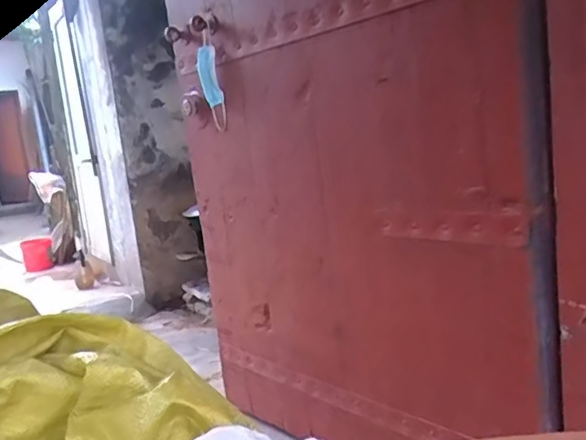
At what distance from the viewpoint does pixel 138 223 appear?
2.765 m

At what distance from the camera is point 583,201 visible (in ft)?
2.717

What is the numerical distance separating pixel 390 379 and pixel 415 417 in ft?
0.340

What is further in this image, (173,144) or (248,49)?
(173,144)

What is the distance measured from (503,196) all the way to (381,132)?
0.284 metres

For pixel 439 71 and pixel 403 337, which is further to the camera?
pixel 403 337

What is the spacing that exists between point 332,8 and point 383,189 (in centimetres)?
37.5

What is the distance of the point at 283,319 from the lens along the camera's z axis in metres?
1.468

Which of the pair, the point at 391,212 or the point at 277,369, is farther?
the point at 277,369

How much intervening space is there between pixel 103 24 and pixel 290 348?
5.987 ft

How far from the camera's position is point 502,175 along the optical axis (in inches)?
35.89

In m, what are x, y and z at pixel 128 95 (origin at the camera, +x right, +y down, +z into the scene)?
(-0.781, -0.587, 2.596)

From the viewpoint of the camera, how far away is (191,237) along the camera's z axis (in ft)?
8.973

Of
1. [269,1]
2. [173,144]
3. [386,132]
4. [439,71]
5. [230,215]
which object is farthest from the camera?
[173,144]

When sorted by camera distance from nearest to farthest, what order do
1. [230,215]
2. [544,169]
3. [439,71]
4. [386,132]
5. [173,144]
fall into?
[544,169], [439,71], [386,132], [230,215], [173,144]

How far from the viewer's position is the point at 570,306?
2.959 ft

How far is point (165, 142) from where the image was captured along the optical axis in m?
2.642

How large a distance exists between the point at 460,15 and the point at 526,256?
0.407 metres

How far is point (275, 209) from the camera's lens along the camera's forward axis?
53.14 inches

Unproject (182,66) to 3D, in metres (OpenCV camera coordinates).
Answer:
(-0.310, -0.432, 1.542)

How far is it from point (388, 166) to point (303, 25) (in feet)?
1.148

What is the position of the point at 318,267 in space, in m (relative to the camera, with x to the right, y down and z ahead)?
(0.059, 0.111, 1.280)

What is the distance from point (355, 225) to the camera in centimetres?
118.4
